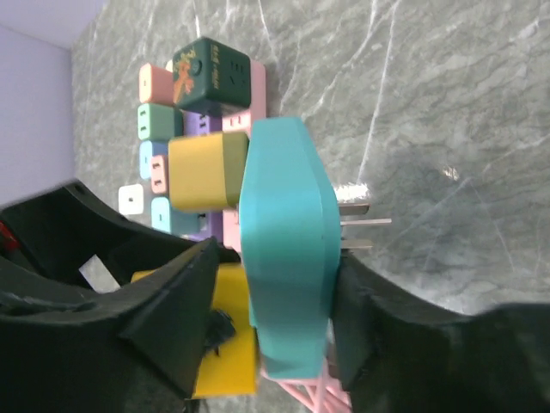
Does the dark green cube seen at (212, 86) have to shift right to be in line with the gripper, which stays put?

Yes.

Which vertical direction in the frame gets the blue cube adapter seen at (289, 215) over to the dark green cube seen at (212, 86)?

Up.

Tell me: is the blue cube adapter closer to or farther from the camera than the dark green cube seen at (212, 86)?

Closer.

